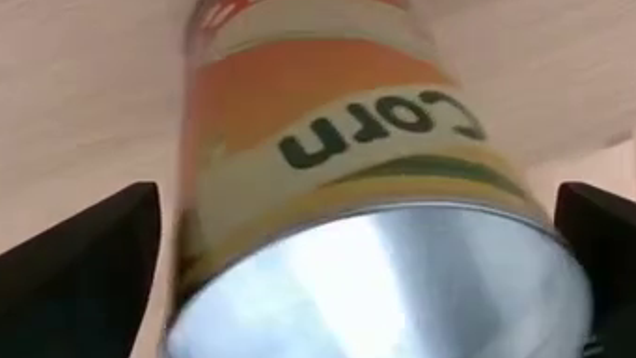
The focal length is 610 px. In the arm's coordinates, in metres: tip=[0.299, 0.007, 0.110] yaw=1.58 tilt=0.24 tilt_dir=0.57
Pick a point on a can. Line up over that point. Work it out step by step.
Can: pixel (383, 308)
Spot straight below the gripper: (369, 204)
Gap right in the picture ≈ -0.003 m
Gap up in the picture ≈ 0.003 m
Picture right, in the arm's axes = (cos(yaw), sin(yaw)) = (cos(1.58), sin(1.58)) = (-0.009, 1.000)
Picture up, in the arm's axes = (-sin(yaw), cos(yaw)) = (-1.000, -0.009)
Move = gap right × picture right + gap up × picture up = -0.003 × (-0.009, 1.000) + 0.003 × (-1.000, -0.009) = (-0.003, -0.003) m
Target = tip + move = (0.299, 0.007) + (-0.003, -0.003) = (0.296, 0.004) m
Length of the move = √((-0.003)² + (-0.003)²) = 0.004 m
Lined up before moving (within 0.02 m)? 0.004 < 0.02, so yes
